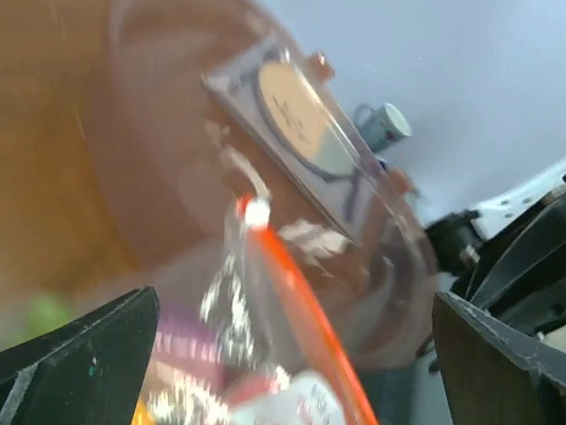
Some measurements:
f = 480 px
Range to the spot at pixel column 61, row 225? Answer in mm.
350 millimetres
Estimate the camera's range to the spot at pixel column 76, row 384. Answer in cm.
10.0 centimetres
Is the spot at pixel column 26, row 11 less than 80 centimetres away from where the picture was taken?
yes
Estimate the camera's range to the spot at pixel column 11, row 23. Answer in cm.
40.5 centimetres
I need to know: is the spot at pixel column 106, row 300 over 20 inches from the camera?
no
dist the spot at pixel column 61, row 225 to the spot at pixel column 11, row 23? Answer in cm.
18.5 centimetres
